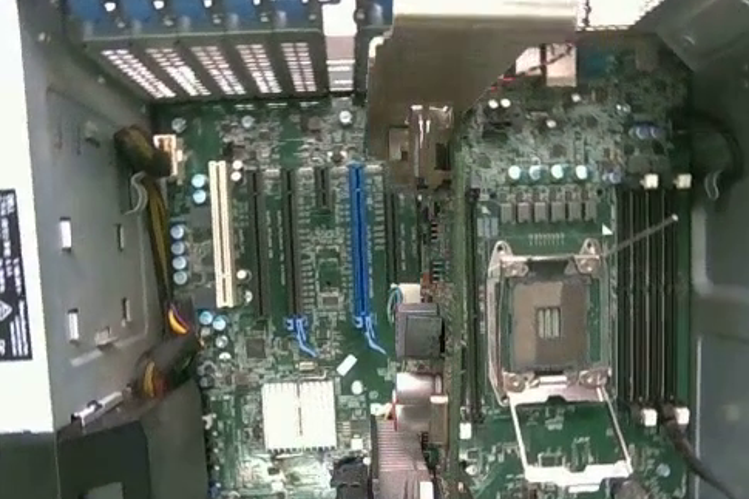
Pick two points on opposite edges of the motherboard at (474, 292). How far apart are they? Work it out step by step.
Physical span ~ 32.0 cm
Edges: (175, 292), (687, 292)
Span in pixels = 687 - 175 = 512 px
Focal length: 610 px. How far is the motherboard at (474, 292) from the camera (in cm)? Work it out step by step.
Depth = focal length * physical span / span in pixels = 610 * 32.0 / 512 = 38.1 cm
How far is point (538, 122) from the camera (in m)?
0.369
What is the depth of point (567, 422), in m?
0.386
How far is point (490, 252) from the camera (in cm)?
37.6
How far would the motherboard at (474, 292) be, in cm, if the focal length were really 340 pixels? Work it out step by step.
Depth = focal length * physical span / span in pixels = 340 * 32.0 / 512 = 21.2 cm
